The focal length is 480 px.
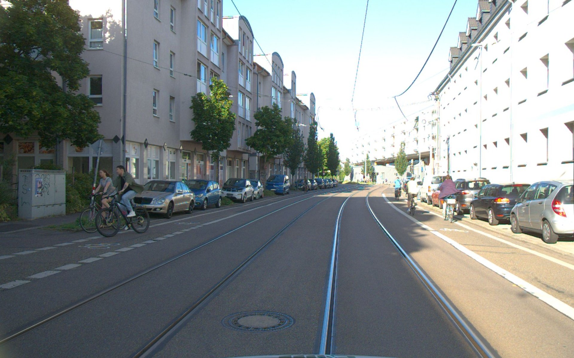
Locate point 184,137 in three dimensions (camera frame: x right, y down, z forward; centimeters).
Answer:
(-704, -244, 3164)

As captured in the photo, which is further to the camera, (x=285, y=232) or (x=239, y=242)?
(x=285, y=232)

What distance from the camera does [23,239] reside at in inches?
479

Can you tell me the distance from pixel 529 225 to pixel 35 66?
17.6m

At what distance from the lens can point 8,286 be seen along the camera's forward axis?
6.73 meters

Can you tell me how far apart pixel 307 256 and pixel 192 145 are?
25.7m

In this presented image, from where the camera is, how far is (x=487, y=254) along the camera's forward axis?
1032cm

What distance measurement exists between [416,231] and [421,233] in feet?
1.64

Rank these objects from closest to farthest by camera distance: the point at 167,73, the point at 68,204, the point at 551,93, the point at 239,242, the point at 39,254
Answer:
the point at 39,254 → the point at 239,242 → the point at 68,204 → the point at 551,93 → the point at 167,73

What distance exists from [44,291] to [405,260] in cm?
605

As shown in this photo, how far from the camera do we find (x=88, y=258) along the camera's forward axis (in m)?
9.11

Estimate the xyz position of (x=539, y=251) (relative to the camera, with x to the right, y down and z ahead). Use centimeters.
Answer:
(569, 166, 1109)

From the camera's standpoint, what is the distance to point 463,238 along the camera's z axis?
13103mm

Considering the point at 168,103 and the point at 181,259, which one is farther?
the point at 168,103

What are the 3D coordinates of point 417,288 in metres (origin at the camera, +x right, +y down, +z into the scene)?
(1.82, 1.54, 6.96)

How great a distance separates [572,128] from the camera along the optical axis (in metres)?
19.6

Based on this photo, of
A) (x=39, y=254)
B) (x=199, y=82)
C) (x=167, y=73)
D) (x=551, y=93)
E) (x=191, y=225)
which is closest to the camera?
(x=39, y=254)

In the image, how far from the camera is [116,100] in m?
23.9

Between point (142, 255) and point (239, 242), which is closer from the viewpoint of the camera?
point (142, 255)

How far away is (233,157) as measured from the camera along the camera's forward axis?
1769 inches

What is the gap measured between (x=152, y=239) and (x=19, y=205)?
273 inches

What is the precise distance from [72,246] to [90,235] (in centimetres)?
253

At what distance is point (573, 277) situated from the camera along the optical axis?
8.04 m
